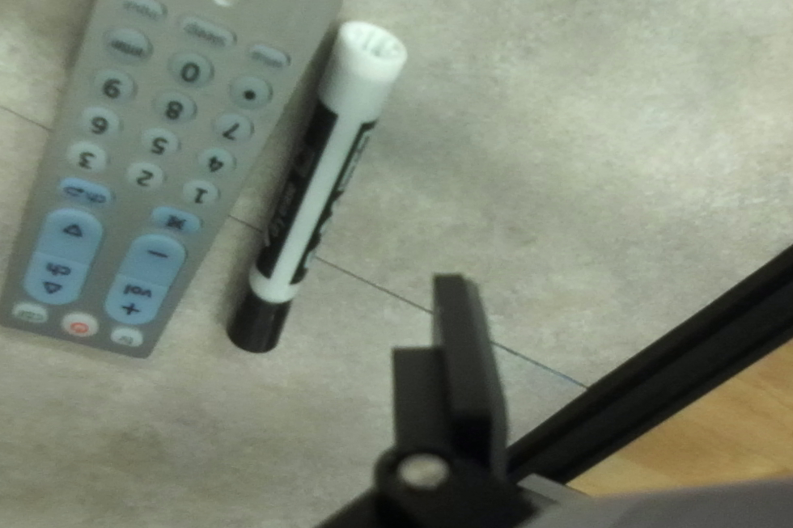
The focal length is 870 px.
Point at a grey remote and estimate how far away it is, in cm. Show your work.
Pixel: (175, 123)
Endpoints: (61, 101), (257, 164)
Size in the image = sqrt((257 - 61)^2 + (164 - 101)^2) = 206 px
Physical size ≈ 4.8 cm
Distance from the camera = focal length * physical size / size in the image = 870 * 4.8 / 206 = 20.3 cm
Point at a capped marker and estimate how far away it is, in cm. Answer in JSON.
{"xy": [313, 185], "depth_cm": 24.3}
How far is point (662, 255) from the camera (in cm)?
29.9
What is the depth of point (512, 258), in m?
0.29
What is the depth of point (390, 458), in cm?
10.9
